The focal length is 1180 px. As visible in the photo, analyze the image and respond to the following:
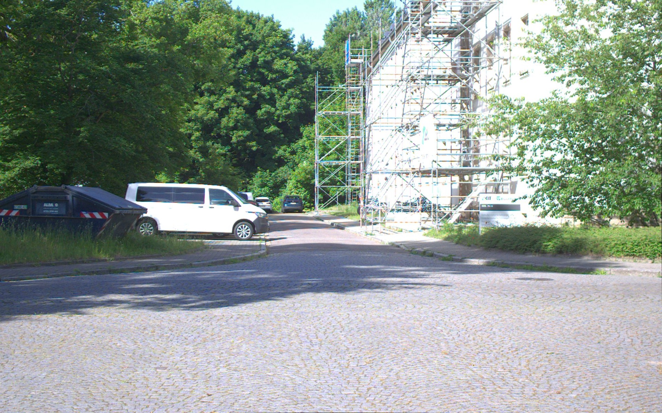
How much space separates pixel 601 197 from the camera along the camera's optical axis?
32904mm

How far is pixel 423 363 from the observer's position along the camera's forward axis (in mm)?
10880

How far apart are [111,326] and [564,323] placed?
17.9ft

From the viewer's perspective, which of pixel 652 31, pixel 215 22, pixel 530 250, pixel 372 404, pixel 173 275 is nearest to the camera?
pixel 372 404

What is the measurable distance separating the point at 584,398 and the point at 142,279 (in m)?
13.4

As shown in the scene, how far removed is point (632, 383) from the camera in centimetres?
980

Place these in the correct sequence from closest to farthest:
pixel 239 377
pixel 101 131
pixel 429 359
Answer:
pixel 239 377, pixel 429 359, pixel 101 131

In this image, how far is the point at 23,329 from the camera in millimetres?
13394

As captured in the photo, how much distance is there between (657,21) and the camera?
95.4 feet

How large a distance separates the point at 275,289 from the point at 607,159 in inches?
555

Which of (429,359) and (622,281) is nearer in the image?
(429,359)

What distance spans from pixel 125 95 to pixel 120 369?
5310 cm

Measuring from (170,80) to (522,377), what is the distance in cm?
5028

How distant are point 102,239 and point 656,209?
44.5 feet

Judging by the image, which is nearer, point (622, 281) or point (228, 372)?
point (228, 372)

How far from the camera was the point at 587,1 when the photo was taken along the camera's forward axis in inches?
1244

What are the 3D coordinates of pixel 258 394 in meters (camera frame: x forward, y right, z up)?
(9.18, -0.55, -1.48)

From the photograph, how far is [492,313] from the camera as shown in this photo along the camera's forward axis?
51.6ft

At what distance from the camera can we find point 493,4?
48.9 meters

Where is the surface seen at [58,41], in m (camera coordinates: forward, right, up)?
(65.96, -15.11, 8.94)

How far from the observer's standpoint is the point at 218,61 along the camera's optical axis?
7107 cm

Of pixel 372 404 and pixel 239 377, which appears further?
pixel 239 377

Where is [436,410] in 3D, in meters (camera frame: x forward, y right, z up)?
(8.53, 0.78, -1.49)
